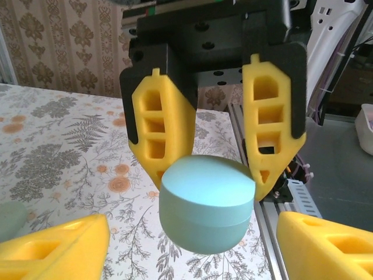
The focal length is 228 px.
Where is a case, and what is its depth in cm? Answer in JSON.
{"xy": [207, 204], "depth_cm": 7.8}
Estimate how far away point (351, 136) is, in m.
0.717
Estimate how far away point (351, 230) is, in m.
0.070
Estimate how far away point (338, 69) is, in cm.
60.5
